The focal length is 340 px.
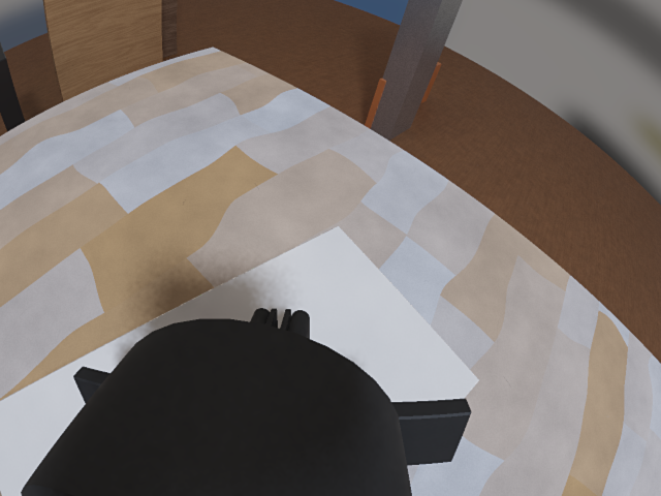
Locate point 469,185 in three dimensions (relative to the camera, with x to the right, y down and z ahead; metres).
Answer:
(0.782, -0.352, 1.780)

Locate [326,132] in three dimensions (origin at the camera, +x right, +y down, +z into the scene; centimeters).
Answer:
(-0.3, -10.2, 28.9)

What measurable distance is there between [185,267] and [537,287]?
0.821ft

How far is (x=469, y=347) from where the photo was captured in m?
0.19

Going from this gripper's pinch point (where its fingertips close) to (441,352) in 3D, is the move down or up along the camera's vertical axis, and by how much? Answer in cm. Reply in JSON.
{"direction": "down", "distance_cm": 2.1}

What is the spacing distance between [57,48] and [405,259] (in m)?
2.00

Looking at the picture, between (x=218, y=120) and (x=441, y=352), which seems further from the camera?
(x=218, y=120)

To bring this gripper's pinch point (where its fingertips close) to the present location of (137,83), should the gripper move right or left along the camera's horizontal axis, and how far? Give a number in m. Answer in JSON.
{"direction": "left", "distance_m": 0.188}

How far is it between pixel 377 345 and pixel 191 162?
0.18 meters

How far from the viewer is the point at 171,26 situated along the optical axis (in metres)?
1.93

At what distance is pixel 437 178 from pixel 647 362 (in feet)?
0.91

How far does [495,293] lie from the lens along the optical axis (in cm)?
21.7

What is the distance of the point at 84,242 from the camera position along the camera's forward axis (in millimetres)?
173

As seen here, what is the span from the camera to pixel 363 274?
0.557 feet

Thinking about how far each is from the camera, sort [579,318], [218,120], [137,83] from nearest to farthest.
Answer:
[579,318]
[218,120]
[137,83]

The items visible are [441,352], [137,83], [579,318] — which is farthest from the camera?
[137,83]

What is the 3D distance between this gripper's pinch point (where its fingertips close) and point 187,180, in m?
0.15

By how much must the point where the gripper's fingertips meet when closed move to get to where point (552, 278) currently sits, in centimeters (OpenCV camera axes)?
(20.3, -0.4, 11.8)

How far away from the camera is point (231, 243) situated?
0.649 feet

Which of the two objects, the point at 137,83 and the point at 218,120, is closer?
the point at 218,120

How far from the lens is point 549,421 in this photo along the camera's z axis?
0.16 meters

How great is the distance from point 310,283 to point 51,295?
0.15m

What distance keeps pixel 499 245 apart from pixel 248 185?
0.649ft

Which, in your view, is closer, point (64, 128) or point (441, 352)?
point (441, 352)

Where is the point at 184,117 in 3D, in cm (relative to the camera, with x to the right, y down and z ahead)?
(-12.9, -11.6, 26.6)

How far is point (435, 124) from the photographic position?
2142 mm

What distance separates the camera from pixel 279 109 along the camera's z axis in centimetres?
30.0
